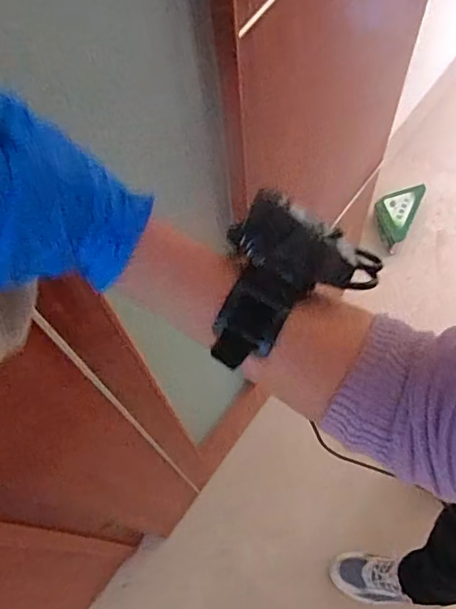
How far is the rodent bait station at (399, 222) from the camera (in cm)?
157.5
